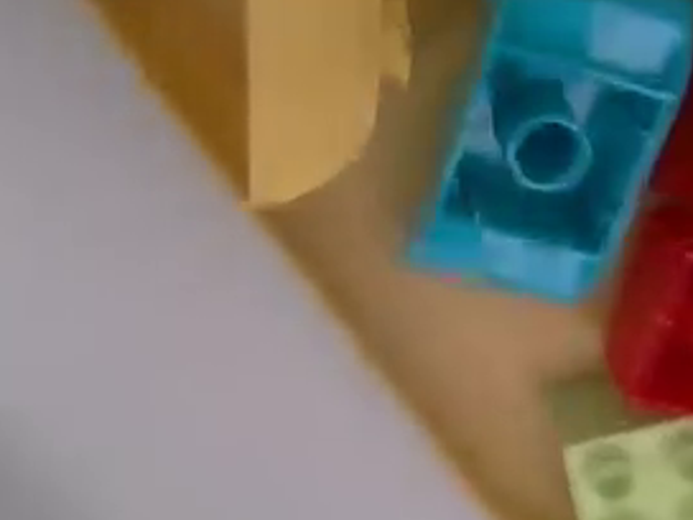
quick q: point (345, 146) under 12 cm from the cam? Nope
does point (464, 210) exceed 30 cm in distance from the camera Nope
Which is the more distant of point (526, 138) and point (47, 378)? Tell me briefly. Point (47, 378), it's more distant.
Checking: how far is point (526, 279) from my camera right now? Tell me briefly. I'd say 18.8 cm.
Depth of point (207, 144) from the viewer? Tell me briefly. Roughly 18.3 cm.
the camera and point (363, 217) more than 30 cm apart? Nope
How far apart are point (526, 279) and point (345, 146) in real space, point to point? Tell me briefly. Somewhere around 4.5 cm.
